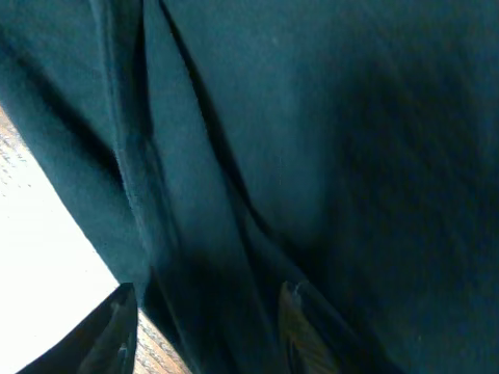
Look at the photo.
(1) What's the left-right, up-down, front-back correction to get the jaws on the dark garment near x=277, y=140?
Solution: 2.6 cm right, then 3.4 cm up, then 4.9 cm forward
